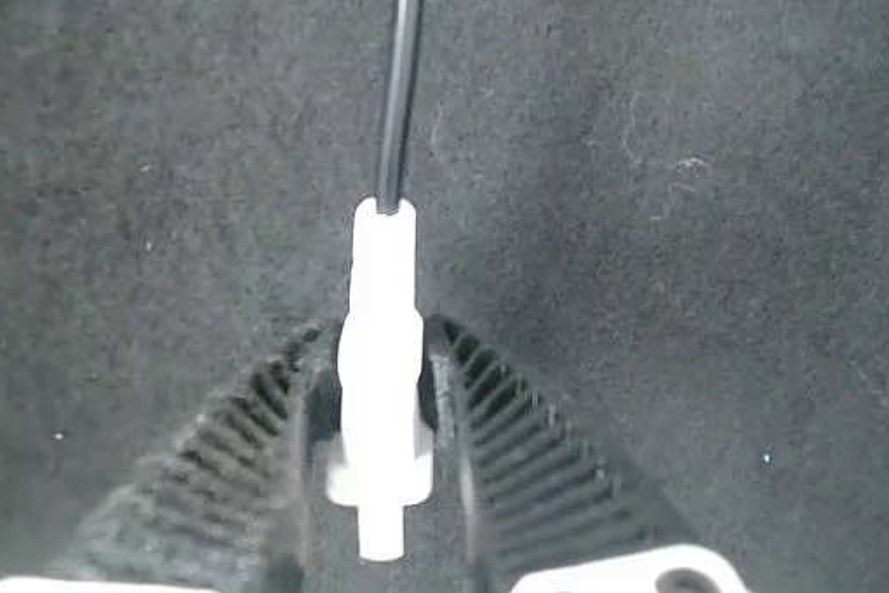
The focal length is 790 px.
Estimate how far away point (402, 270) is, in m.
0.12
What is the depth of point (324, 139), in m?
0.15
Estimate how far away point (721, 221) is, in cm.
14.9
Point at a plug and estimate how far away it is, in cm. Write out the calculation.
Location: (380, 371)
Opposite edges: (379, 211), (379, 560)
Apparent size = 560 - 211 = 349 px
Actual size ≈ 5.5 cm
Distance = focal length * actual size / apparent size = 790 * 5.5 / 349 = 12.4 cm
